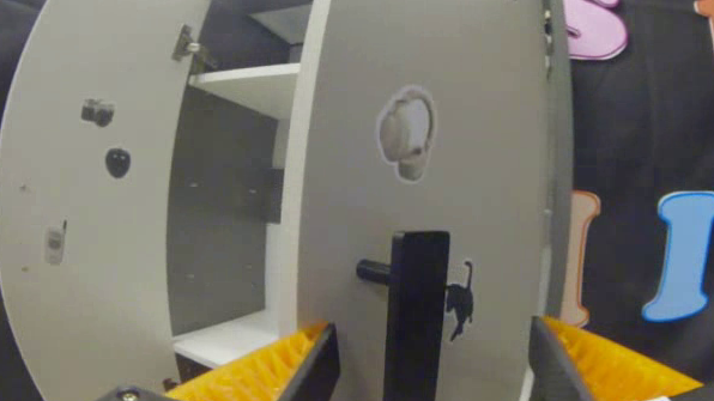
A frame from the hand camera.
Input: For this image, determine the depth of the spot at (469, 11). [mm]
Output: 218mm.
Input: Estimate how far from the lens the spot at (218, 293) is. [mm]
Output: 645mm.
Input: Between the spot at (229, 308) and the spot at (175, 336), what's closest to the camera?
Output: The spot at (175, 336).
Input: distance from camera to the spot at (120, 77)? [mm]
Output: 399mm.
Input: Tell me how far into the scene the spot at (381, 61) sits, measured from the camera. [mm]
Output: 171mm.
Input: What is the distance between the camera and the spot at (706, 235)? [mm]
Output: 506mm.
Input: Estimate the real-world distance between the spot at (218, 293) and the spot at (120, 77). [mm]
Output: 436mm.
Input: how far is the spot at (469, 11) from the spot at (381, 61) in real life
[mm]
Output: 102mm.
